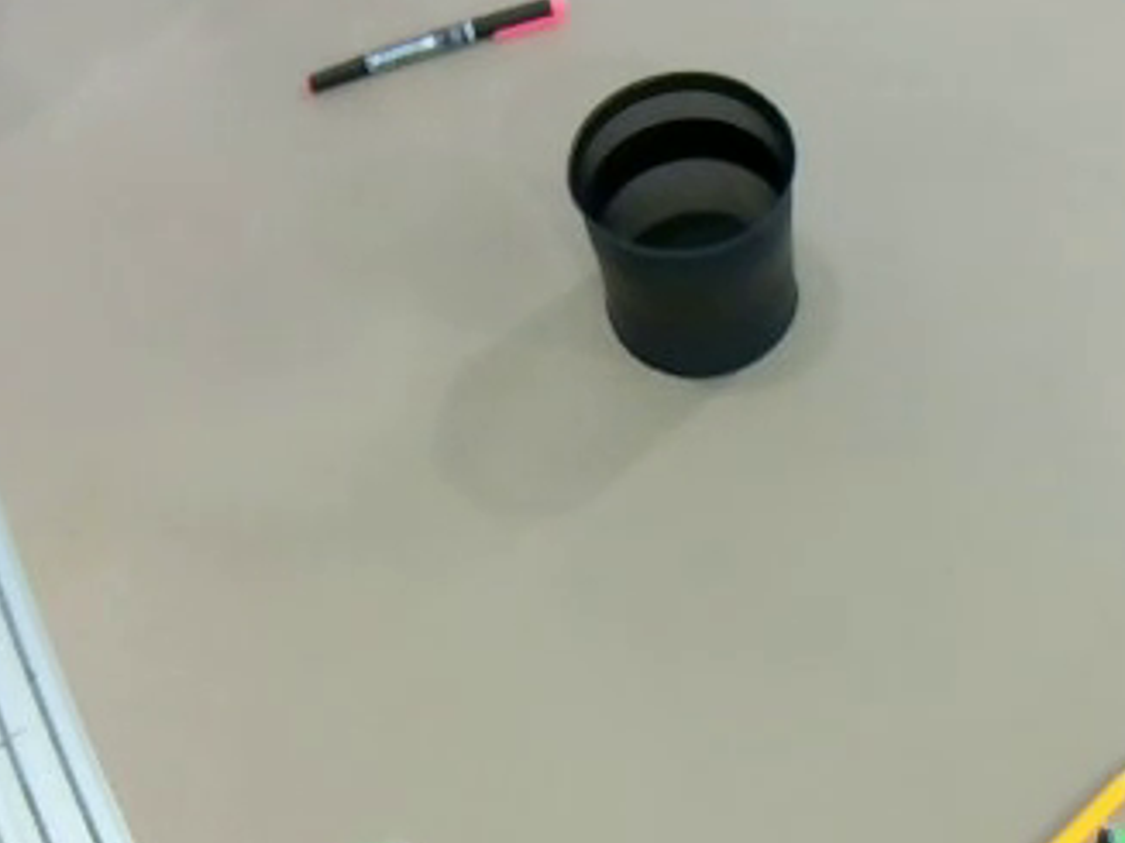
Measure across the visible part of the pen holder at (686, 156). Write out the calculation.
Real span ≈ 12.2 cm
Edges: (679, 73), (686, 376)
Span in pixels = sqrt((686 - 679)^2 + (376 - 73)^2) = 303 px
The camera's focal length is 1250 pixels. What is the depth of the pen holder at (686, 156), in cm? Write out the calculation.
Depth = focal length * real span / span in pixels = 1250 * 12.2 / 303 = 50.3 cm
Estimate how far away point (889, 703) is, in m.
0.467
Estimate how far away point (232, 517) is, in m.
0.507
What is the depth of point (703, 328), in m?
0.480
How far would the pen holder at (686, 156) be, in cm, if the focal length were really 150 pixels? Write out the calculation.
Depth = focal length * real span / span in pixels = 150 * 12.2 / 303 = 6.0 cm
